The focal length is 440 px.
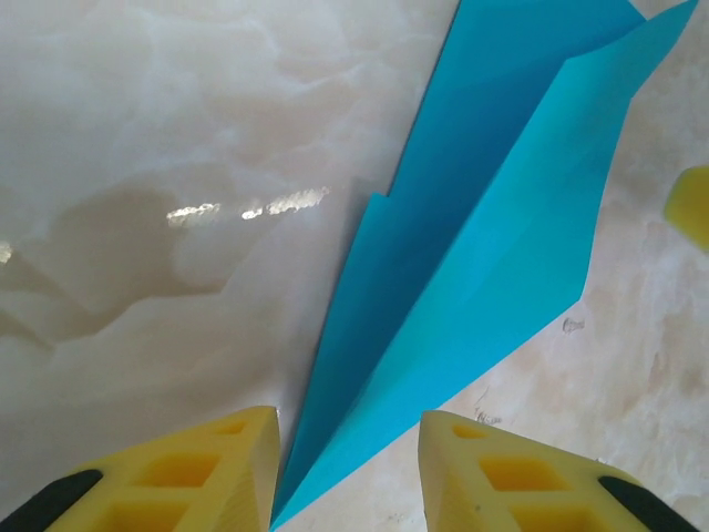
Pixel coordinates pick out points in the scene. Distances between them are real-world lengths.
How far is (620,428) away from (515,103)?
159 mm

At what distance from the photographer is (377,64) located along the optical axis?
0.115 m

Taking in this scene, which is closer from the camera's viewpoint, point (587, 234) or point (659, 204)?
point (587, 234)

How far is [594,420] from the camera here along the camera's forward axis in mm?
186

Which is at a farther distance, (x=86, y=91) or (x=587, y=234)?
(x=587, y=234)

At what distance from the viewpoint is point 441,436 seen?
7.7 centimetres

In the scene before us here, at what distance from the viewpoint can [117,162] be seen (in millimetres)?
88

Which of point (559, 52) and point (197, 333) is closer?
point (197, 333)

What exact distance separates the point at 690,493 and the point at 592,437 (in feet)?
0.383

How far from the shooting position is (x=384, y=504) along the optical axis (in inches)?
5.22

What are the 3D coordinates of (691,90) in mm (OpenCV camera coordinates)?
(157, -81, 196)

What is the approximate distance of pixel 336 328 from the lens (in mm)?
115

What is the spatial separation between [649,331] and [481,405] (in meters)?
0.110

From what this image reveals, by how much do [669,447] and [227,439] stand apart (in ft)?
0.815

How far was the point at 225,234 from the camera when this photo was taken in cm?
10.0

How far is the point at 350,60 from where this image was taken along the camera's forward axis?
0.364ft

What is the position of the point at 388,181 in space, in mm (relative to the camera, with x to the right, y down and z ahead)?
(11, -24, 121)

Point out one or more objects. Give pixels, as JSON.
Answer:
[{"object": "plane", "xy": [499, 222]}]
